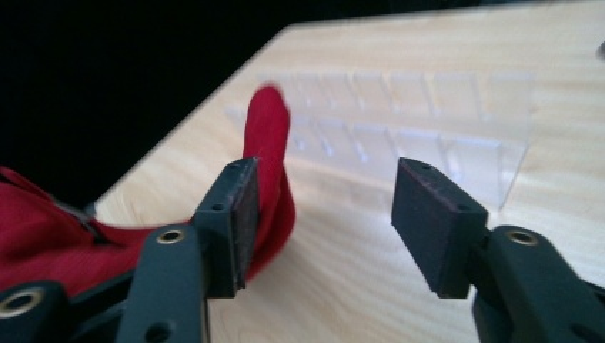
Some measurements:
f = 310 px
Relative to the camera, is the surface at (110,207) farther off than the surface at (144,267)? True or false?
True
depth from camera for the surface at (244,239)
0.085 m
depth from camera for the surface at (498,302)
0.064 m
Estimate the extra distance from the camera to the surface at (286,323) compared with the surface at (63,253).
0.088 m
Give an estimate of the distance between the surface at (498,302) and the surface at (284,52).
0.567 m
